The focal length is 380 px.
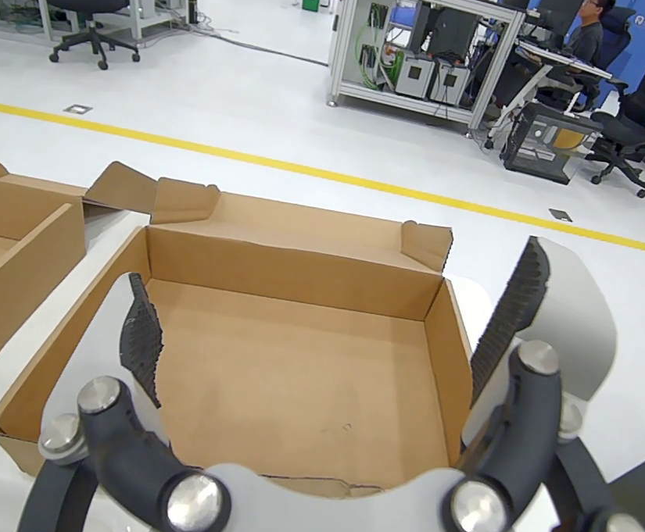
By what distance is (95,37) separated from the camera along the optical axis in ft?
8.879

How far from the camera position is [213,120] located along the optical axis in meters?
2.294

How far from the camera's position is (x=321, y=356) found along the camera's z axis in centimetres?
37.3

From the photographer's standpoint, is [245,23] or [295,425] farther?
[245,23]

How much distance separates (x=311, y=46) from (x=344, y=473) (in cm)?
434.8

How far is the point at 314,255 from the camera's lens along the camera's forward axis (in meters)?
0.390

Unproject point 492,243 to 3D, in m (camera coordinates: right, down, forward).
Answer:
(0.834, -0.112, 1.847)

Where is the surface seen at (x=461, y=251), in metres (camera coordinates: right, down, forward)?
(0.637, -0.064, 1.750)

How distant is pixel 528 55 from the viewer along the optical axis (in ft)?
8.280

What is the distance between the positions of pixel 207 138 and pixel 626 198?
2.982 m

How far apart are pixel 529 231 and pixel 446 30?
1.848 m

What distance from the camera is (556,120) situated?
2378mm

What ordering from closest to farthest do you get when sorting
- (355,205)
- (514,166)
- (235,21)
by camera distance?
(355,205), (514,166), (235,21)

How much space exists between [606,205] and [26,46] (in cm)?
442.8

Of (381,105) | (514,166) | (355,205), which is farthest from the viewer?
(381,105)

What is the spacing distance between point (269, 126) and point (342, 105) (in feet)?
2.371

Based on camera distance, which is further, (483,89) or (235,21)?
(235,21)

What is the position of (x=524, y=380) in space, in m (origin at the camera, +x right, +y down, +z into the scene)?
(0.043, 0.025, 0.079)

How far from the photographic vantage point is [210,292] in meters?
0.413

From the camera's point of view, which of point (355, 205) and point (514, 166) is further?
point (514, 166)

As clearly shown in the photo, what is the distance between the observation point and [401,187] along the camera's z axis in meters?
2.076

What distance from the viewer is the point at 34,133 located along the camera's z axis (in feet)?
6.263

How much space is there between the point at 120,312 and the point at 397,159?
2.361m
